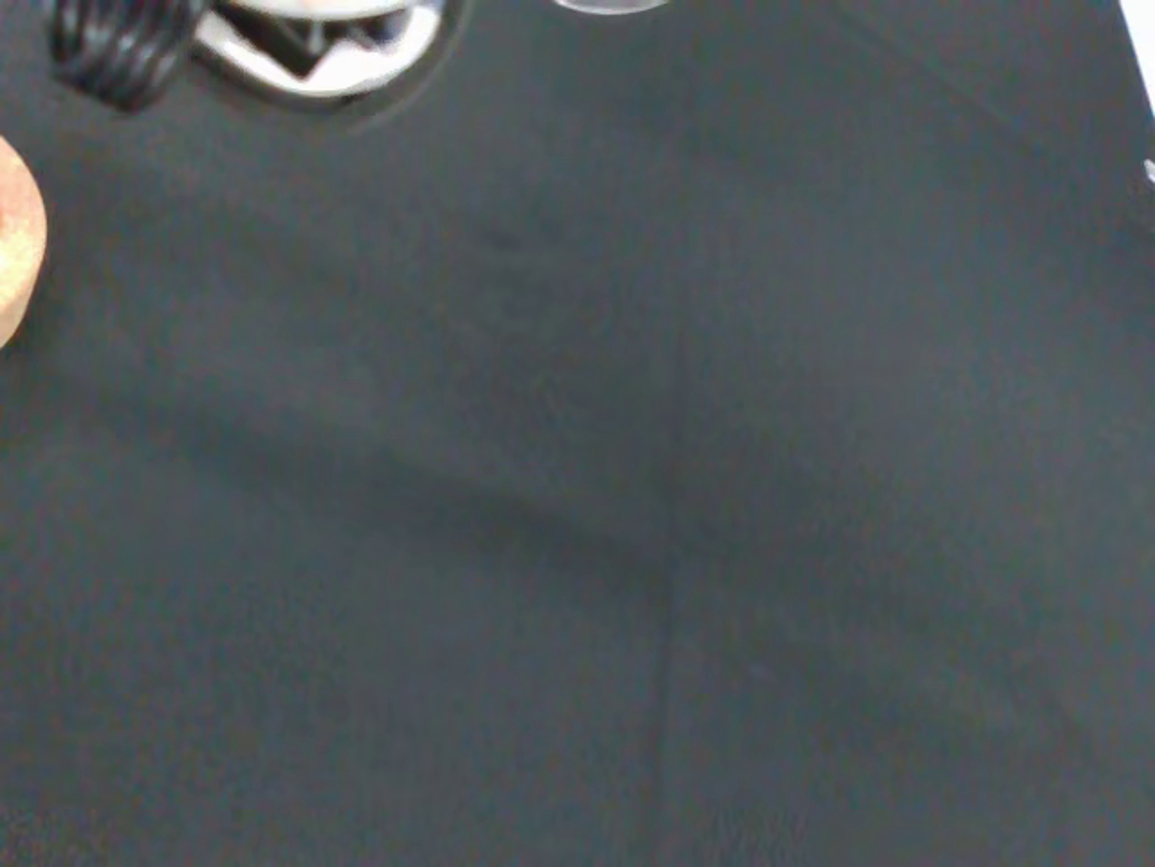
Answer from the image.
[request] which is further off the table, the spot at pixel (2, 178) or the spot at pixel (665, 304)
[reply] The spot at pixel (2, 178)
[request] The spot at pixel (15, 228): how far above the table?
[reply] Roughly 34 mm
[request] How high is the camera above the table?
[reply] Roughly 309 mm
